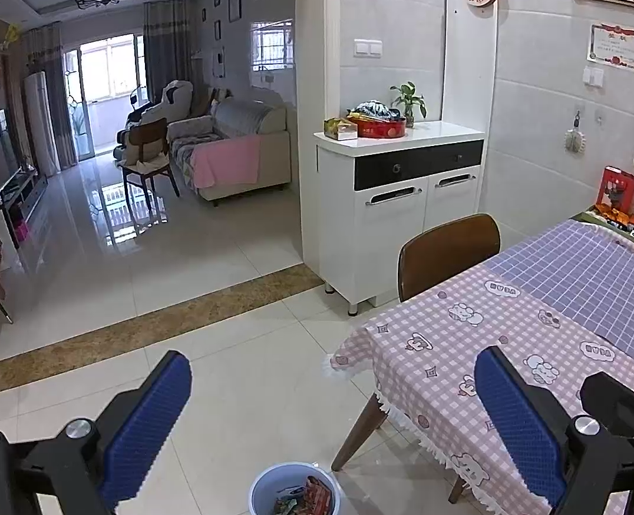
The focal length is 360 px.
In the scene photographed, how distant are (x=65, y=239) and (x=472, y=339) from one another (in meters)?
3.319

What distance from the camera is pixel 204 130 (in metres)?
4.180

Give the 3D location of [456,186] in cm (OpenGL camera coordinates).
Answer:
(74.2, 37.8, -181.9)

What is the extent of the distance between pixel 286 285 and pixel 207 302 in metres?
0.467

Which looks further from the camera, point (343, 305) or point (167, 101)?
point (167, 101)

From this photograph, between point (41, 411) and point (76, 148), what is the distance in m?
5.385

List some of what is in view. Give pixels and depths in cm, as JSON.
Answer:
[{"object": "light blue bucket", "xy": [294, 503], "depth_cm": 93.0}, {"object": "tabletop", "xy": [537, 335], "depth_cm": 67.8}]

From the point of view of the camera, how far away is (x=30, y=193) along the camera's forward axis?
128.98 inches

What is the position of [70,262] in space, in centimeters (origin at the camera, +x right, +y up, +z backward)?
(-194.5, -5.0, -238.8)

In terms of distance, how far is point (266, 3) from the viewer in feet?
9.677

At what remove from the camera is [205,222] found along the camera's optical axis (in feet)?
9.567

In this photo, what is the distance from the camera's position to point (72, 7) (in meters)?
3.509

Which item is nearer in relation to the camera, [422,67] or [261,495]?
[261,495]

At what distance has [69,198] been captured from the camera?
12.057ft

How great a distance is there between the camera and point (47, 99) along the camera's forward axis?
426.6cm

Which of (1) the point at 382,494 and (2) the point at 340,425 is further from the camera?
(2) the point at 340,425

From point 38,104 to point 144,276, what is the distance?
4.526 metres

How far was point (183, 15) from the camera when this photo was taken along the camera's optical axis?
4.872 metres
